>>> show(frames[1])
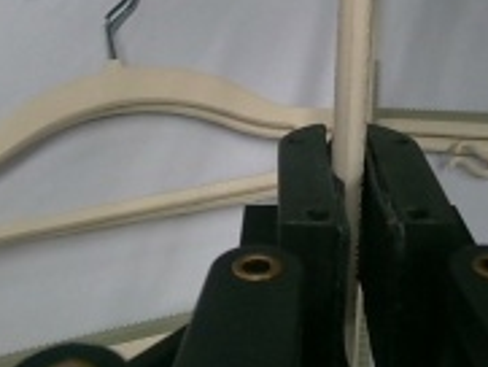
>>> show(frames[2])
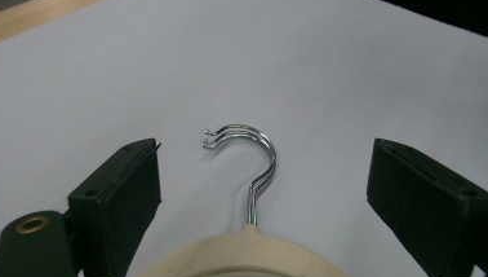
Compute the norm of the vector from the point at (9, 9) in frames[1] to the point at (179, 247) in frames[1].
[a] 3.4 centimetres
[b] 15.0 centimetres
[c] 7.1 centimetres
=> [b] 15.0 centimetres
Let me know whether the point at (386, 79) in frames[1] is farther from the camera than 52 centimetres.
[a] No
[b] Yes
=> [a] No
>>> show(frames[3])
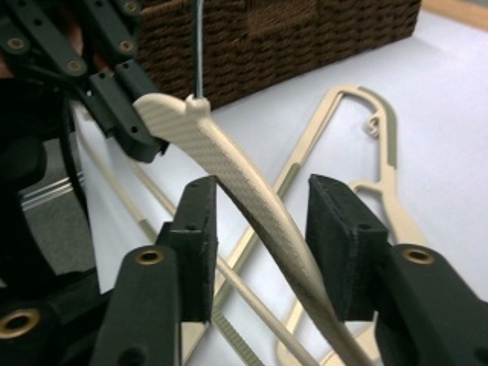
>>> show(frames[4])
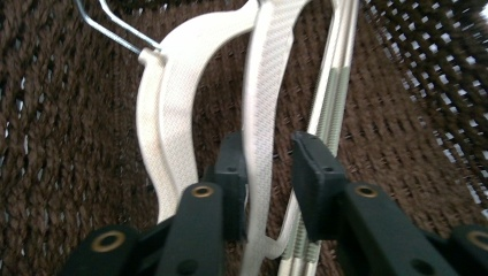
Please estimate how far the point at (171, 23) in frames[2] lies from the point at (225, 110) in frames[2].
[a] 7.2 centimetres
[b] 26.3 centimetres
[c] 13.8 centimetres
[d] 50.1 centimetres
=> [c] 13.8 centimetres
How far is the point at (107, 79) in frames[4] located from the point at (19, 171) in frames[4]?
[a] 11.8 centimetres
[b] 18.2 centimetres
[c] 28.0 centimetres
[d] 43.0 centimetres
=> [a] 11.8 centimetres
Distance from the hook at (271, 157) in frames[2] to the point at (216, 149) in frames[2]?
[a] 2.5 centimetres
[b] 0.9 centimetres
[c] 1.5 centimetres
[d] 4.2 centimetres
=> [d] 4.2 centimetres
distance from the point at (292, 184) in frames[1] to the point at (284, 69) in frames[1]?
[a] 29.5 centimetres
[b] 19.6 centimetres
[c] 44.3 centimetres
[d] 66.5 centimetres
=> [b] 19.6 centimetres
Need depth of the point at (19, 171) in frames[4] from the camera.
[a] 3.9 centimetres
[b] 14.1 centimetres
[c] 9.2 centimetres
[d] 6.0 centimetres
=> [c] 9.2 centimetres
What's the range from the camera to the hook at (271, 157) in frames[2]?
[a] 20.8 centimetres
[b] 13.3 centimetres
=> [a] 20.8 centimetres
